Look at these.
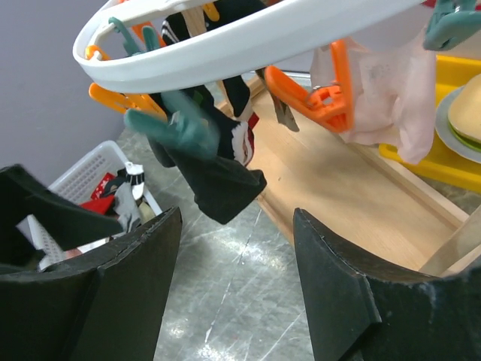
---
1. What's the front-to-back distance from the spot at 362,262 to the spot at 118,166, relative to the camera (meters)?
0.664
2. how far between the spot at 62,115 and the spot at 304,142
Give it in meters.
0.613
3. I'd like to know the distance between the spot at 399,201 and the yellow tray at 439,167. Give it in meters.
0.088
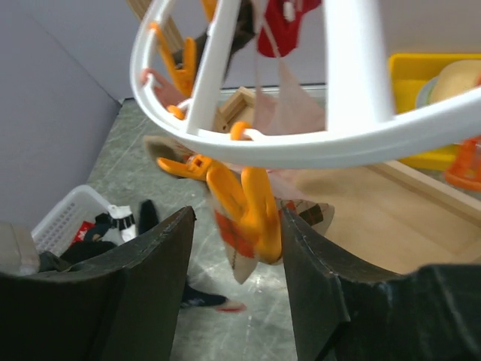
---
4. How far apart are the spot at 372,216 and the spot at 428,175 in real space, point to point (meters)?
0.128
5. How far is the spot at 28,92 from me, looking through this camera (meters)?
0.671
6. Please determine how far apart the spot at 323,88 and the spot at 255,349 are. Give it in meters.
0.577
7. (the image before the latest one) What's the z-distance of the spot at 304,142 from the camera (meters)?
0.653
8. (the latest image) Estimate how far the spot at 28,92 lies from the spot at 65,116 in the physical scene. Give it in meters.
0.102
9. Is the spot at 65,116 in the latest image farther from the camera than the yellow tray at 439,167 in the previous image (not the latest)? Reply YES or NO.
YES
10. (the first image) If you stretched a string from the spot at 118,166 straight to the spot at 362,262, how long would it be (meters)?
0.754
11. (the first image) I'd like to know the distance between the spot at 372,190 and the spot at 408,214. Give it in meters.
0.073
